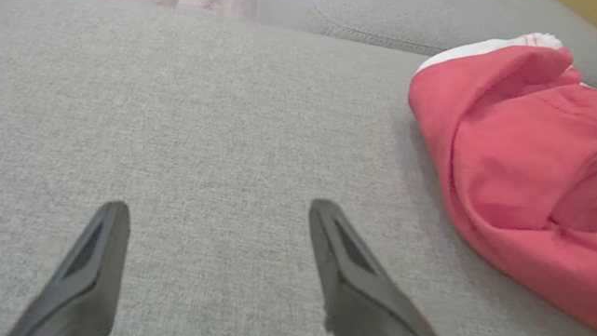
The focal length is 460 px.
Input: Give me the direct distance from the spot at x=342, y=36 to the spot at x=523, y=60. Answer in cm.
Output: 38.4 centimetres
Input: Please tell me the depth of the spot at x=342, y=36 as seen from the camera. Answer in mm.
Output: 615 millimetres
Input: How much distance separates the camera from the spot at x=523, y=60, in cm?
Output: 25.3 centimetres
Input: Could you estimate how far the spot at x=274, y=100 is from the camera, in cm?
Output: 28.4 centimetres
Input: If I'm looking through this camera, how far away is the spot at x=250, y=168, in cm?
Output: 22.6 centimetres
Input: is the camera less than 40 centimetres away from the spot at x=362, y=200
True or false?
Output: True
